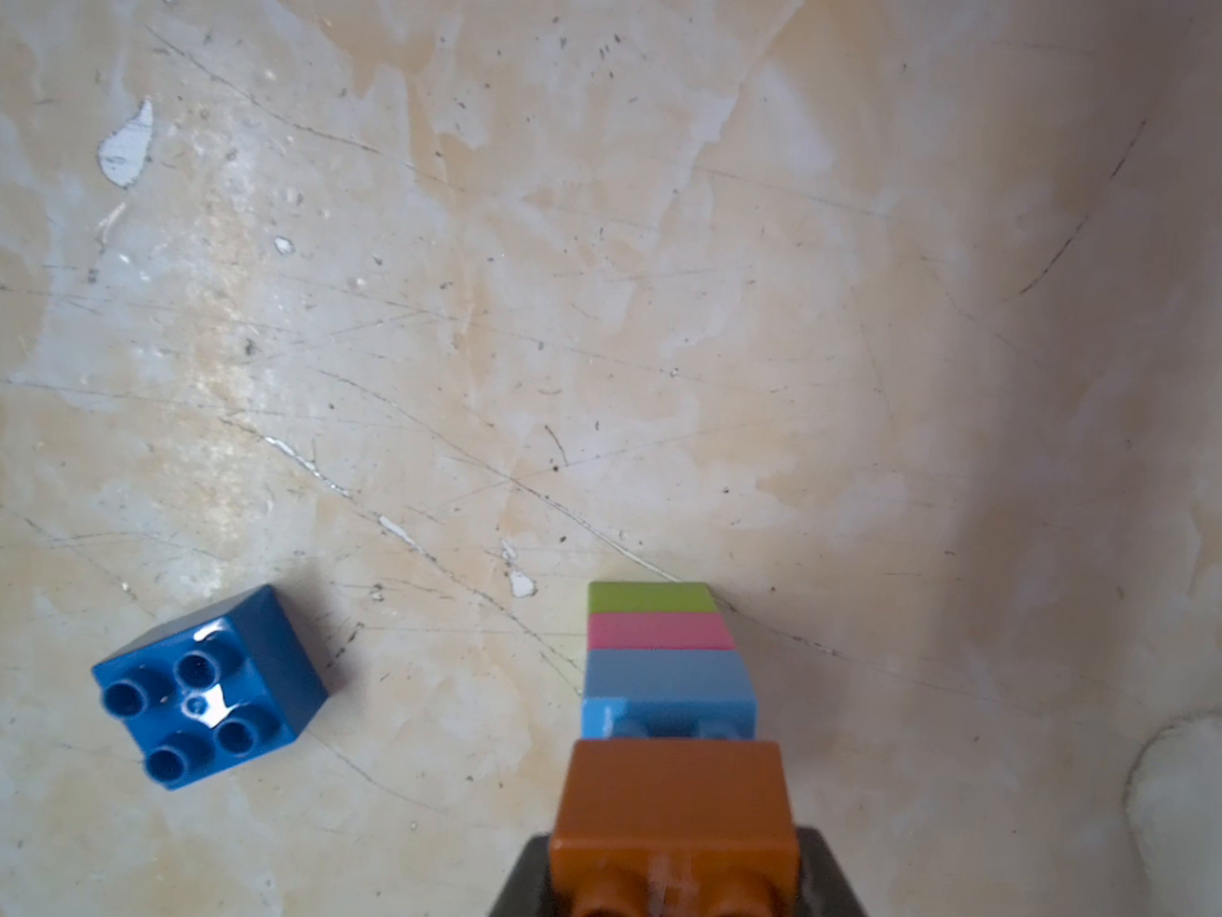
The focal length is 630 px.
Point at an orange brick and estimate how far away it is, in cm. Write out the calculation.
Location: (676, 839)
Edges: (555, 889), (795, 895)
Size in the image = sqrt((795 - 555)^2 + (895 - 889)^2) = 240 px
Real size: about 3.1 cm
Depth = focal length * real size / size in the image = 630 * 3.1 / 240 = 8.1 cm
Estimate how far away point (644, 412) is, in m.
0.16
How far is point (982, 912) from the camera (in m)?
0.21
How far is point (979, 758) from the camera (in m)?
0.19
